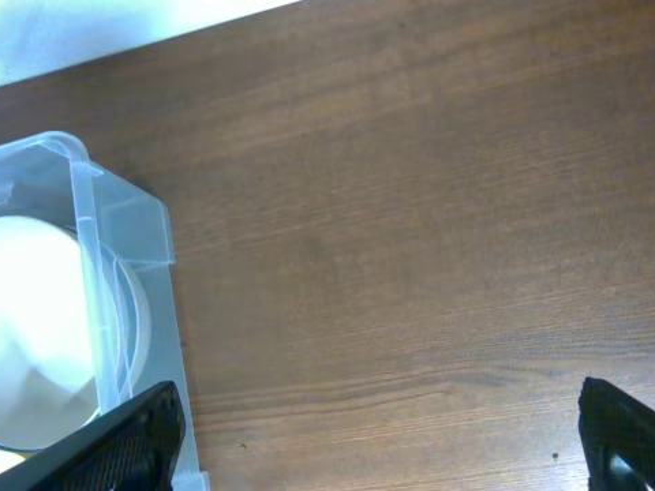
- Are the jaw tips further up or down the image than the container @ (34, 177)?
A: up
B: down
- B
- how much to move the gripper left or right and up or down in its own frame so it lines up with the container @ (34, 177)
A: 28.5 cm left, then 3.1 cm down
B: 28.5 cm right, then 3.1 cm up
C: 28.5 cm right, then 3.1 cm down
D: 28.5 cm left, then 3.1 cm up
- A
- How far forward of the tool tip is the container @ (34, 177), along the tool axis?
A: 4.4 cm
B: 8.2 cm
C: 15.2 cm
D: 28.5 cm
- D
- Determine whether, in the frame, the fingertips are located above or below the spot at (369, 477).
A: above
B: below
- A
